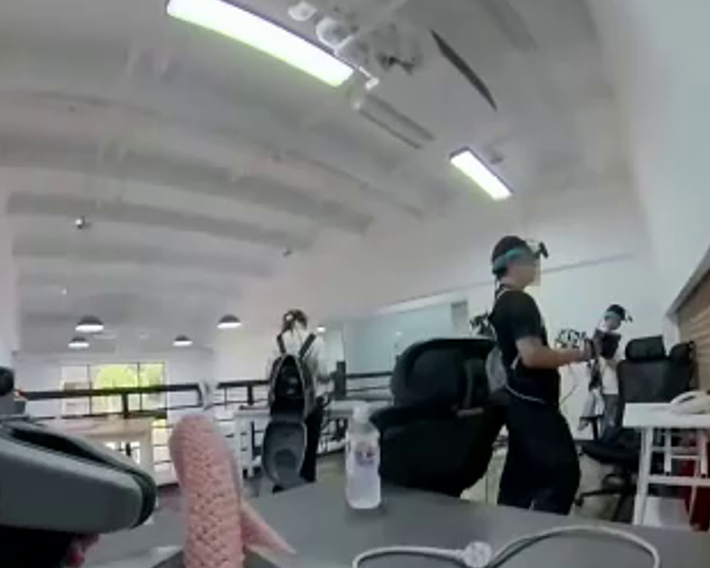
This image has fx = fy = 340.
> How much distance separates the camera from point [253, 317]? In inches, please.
Approximately 214.4 inches.
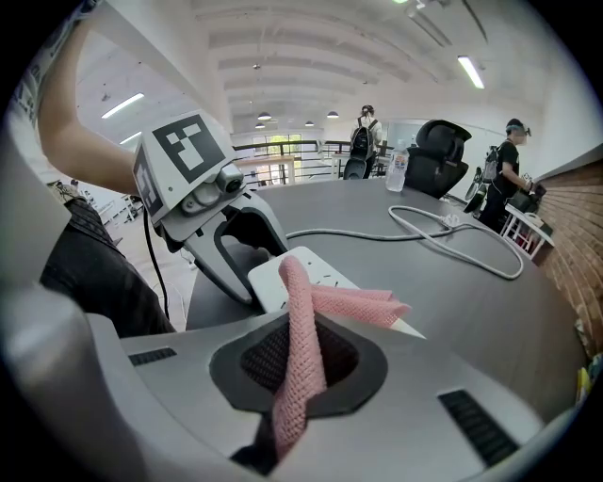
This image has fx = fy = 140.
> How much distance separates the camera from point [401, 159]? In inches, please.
Approximately 16.9 inches.
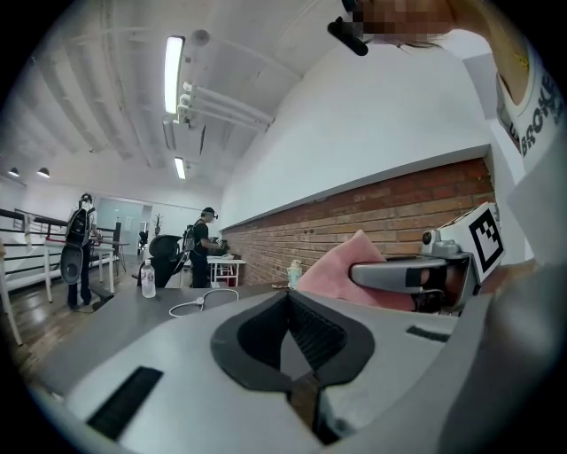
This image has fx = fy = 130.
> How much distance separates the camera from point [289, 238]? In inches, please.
Approximately 51.0 inches.
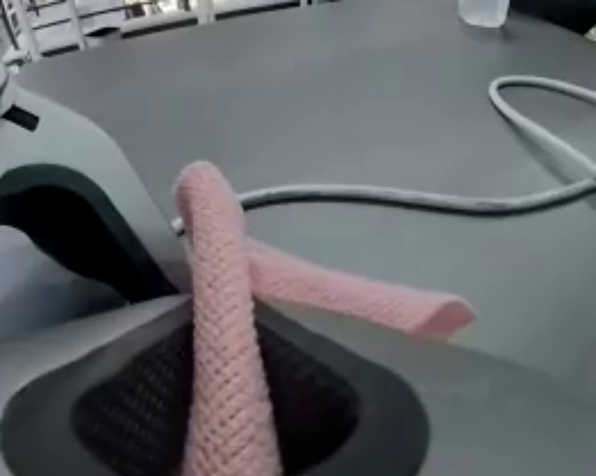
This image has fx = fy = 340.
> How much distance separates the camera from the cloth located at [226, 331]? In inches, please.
Approximately 3.6 inches.
